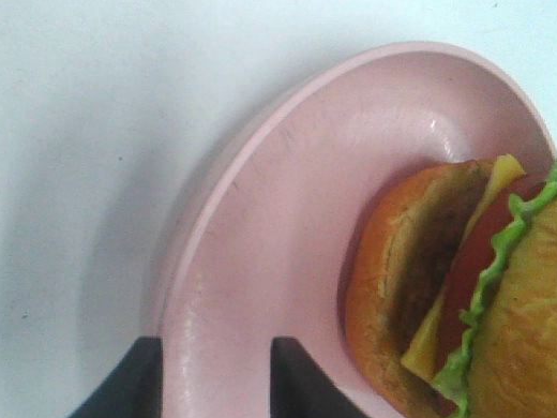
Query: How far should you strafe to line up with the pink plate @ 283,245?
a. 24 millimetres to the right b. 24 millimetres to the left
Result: a
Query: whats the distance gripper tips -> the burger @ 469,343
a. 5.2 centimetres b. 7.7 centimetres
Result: b
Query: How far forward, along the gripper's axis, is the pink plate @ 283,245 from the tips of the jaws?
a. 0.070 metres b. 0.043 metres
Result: a
